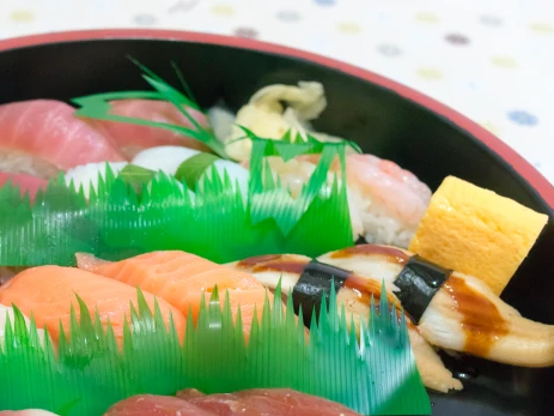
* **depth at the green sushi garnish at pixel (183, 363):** 13.3 inches
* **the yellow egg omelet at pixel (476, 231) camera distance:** 14.6 inches
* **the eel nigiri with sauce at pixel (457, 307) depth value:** 14.2 inches
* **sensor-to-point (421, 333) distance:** 14.2 inches
